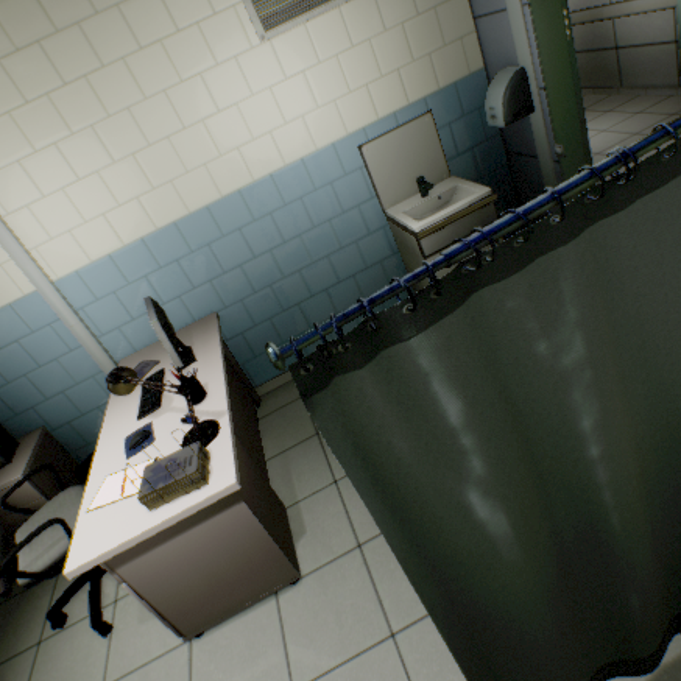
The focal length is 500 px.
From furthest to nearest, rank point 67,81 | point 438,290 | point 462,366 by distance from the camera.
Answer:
point 67,81 > point 462,366 > point 438,290

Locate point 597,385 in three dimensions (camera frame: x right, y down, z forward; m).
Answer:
(0.54, 0.09, 1.05)

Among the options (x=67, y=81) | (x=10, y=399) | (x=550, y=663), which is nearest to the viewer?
(x=550, y=663)

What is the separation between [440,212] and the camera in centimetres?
332

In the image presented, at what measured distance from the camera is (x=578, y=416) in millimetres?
1080

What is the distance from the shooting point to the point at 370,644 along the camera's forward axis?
7.57 ft

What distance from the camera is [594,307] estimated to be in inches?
38.3

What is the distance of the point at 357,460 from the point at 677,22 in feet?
21.7

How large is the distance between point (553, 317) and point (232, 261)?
3.04 meters

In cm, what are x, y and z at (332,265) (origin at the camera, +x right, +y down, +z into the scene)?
(-6, -60, 391)

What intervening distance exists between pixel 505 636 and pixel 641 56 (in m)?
7.19

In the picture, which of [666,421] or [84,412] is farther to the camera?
[84,412]

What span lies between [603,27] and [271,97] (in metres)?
5.56

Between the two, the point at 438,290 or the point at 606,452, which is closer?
the point at 438,290

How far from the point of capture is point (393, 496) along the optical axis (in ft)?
3.33

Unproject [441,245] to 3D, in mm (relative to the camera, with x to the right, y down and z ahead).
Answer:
(705, -666, 3426)

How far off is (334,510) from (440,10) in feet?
11.0

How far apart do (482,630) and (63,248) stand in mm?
3311

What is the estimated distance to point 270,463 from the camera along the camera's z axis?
3535mm

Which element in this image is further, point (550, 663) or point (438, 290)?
point (550, 663)

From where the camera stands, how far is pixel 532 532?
3.87 feet

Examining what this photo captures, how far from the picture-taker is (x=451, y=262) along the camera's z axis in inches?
31.8

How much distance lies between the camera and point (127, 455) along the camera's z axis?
8.78ft
